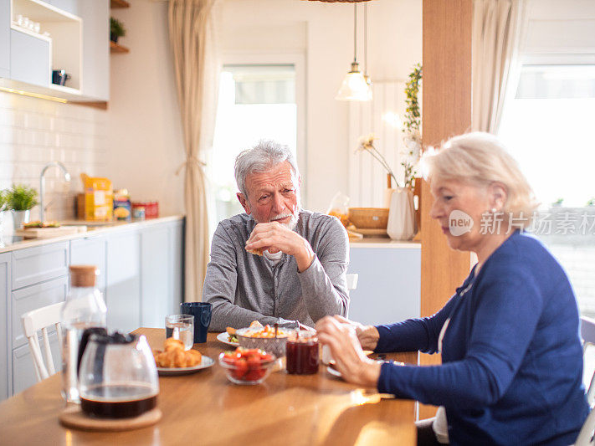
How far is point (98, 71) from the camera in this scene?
15.6ft

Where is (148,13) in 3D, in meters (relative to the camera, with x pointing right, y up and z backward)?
(-1.20, 1.68, -5.56)

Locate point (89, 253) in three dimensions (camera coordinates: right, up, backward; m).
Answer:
(-1.20, -0.17, -3.98)

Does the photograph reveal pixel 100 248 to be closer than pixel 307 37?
Yes

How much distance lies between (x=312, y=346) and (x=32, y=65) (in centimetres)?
295

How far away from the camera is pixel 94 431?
3.95ft

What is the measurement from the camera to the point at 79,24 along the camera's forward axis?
445 centimetres

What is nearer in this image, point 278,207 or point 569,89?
point 278,207

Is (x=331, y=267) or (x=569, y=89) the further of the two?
(x=569, y=89)

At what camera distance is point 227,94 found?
5.71 metres

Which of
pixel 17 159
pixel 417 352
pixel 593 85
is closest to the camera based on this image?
pixel 417 352

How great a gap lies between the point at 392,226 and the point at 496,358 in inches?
112

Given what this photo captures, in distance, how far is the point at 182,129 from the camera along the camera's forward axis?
218 inches

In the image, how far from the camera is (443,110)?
2928mm

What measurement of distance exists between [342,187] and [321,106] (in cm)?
65

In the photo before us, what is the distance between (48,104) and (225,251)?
288 cm

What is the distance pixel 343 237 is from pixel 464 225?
83 centimetres

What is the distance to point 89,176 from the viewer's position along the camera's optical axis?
5.35 metres

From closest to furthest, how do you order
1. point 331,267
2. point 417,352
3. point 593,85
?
point 417,352 < point 331,267 < point 593,85

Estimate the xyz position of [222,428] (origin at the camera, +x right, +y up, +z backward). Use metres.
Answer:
(-0.13, -0.36, -1.23)

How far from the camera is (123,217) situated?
16.5 ft

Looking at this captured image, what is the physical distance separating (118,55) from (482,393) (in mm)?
4977

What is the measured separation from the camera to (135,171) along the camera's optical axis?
18.6 ft
